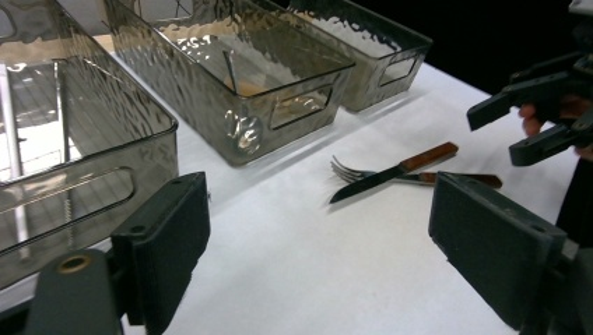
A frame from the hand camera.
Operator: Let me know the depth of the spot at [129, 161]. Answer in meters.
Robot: In this image, the depth of the spot at [129, 161] is roughly 0.178 meters.
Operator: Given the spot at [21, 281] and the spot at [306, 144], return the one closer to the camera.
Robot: Of the two, the spot at [21, 281] and the spot at [306, 144], the one nearest the camera is the spot at [21, 281].
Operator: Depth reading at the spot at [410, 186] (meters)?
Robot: Looking through the camera, the spot at [410, 186] is about 0.311 meters away.
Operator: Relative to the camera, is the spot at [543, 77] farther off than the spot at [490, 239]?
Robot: Yes
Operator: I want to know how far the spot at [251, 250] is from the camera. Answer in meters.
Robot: Measured from the camera, the spot at [251, 250] is 0.224 meters away.
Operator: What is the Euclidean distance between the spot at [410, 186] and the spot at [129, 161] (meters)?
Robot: The actual distance between the spot at [410, 186] and the spot at [129, 161] is close to 0.254 meters.
